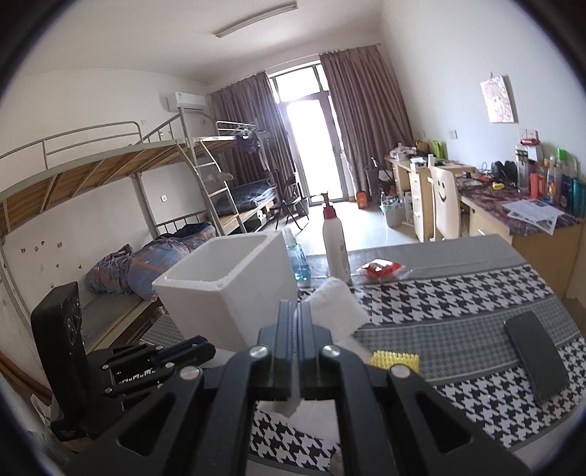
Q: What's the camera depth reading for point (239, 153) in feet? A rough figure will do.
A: Roughly 13 feet
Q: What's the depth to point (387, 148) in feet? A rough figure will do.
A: Roughly 10 feet
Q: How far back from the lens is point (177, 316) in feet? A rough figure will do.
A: Roughly 1 foot
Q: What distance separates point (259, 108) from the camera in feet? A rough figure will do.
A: Roughly 11 feet
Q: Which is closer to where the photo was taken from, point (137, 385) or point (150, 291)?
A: Point (137, 385)
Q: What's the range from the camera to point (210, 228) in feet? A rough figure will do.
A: Roughly 7 feet
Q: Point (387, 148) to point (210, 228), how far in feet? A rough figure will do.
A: Roughly 10 feet
